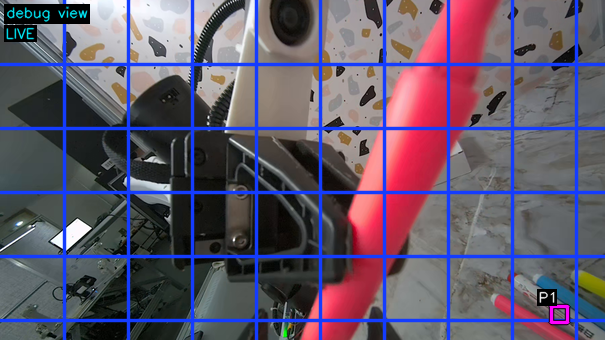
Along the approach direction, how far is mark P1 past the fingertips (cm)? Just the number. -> 9.4
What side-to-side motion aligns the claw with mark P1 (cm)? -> right: 24.5
